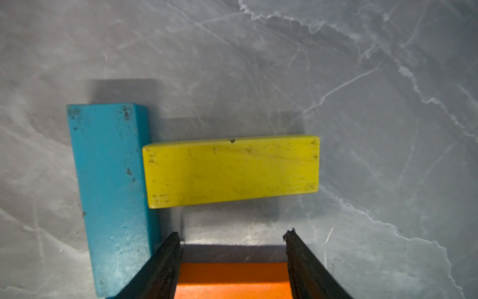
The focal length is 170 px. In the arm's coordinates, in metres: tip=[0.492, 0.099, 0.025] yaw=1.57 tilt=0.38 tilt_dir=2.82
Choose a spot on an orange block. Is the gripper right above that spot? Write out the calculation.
Orange block: at (232, 281)
Spot straight below the gripper: (232, 230)
Offset right in the picture ≈ -0.002 m
Offset up in the picture ≈ -0.023 m
Picture right, in the arm's axes = (cos(yaw), sin(yaw)) = (cos(1.57), sin(1.57)) = (0.001, 1.000)
Picture up, in the arm's axes = (-sin(yaw), cos(yaw)) = (-1.000, 0.001)
Move = offset right * picture right + offset up * picture up = -0.002 * (0.001, 1.000) + (-0.023) * (-1.000, 0.001) = (0.023, -0.002) m
Goal = tip + move = (0.492, 0.099) + (0.023, -0.002) = (0.515, 0.097) m
Length of the move = sqrt(0.023^2 + (-0.002)^2) = 0.023 m
Lined up (within 0.02 m)? 0.023 >= 0.02, so no
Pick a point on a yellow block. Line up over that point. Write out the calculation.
Yellow block: at (231, 171)
Spot straight below the gripper: (232, 230)
Offset right in the picture ≈ -0.003 m
Offset up in the picture ≈ 0.039 m
Picture right, in the arm's axes = (cos(yaw), sin(yaw)) = (cos(1.57), sin(1.57)) = (0.001, 1.000)
Picture up, in the arm's axes = (-sin(yaw), cos(yaw)) = (-1.000, 0.001)
Move = offset right * picture right + offset up * picture up = -0.003 * (0.001, 1.000) + 0.039 * (-1.000, 0.001) = (-0.039, -0.003) m
Goal = tip + move = (0.492, 0.099) + (-0.039, -0.003) = (0.453, 0.096) m
Length of the move = sqrt((-0.039)^2 + (-0.003)^2) = 0.039 m
Lined up before the move (within 0.02 m)? 0.039 >= 0.02, so no
